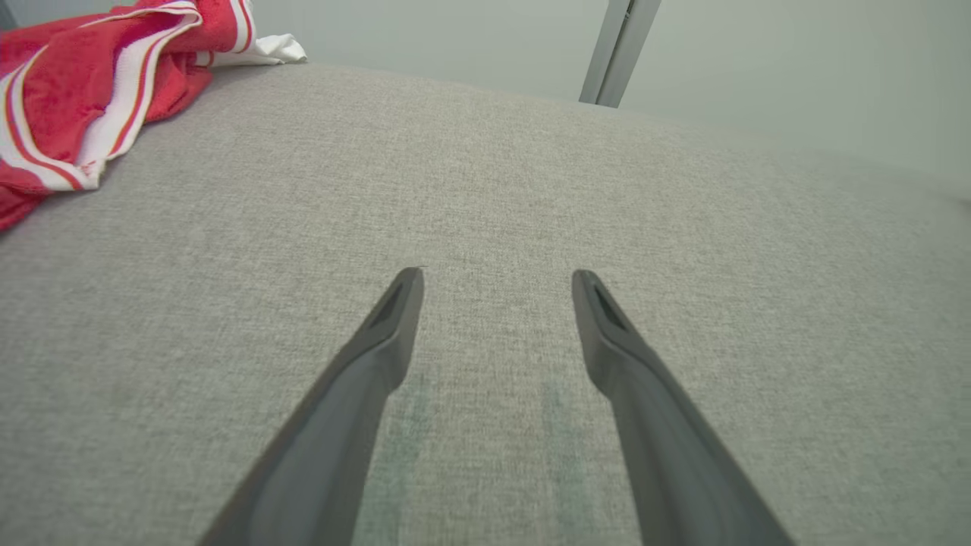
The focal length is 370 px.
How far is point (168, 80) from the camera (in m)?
0.229
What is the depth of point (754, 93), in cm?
64.4
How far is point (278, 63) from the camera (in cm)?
32.7
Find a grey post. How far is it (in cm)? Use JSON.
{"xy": [619, 49], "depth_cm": 60.5}
